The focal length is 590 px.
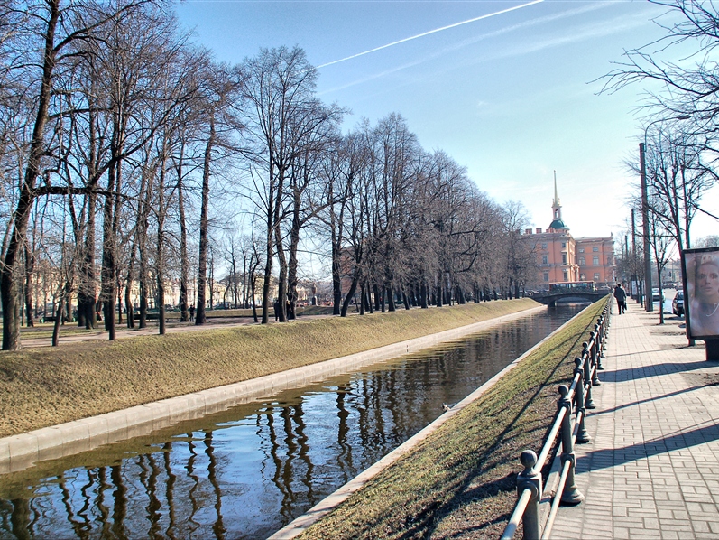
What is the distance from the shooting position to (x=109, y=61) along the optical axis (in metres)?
17.9

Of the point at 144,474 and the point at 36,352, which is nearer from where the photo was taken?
the point at 144,474

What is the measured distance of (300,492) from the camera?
9233 mm

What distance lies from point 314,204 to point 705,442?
1033 inches

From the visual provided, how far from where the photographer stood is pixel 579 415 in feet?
24.8

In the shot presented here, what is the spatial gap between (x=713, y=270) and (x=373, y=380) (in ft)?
36.9

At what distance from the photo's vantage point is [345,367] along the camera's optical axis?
24.6 metres

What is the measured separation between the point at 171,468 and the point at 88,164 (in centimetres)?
1329

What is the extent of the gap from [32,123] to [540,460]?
17.6 m

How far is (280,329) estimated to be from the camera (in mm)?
25727

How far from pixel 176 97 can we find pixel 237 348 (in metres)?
9.11

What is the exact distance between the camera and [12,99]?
14.3 metres

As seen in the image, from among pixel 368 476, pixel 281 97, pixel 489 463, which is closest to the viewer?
pixel 489 463

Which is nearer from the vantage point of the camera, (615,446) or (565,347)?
(615,446)

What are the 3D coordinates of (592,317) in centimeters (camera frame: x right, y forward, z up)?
(1301, 3301, -265)

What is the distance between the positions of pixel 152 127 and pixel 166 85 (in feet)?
6.51

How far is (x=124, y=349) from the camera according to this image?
1753cm

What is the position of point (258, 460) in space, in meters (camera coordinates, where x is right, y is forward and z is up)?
(-1.88, 11.05, -3.56)

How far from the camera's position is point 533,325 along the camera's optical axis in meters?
49.9

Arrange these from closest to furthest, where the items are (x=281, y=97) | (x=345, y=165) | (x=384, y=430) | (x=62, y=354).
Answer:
(x=384, y=430)
(x=62, y=354)
(x=281, y=97)
(x=345, y=165)

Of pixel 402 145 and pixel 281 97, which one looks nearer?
pixel 281 97

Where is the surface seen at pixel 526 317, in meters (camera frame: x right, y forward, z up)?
(18.84, 66.68, -5.35)

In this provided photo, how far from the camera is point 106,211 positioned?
20.1 m
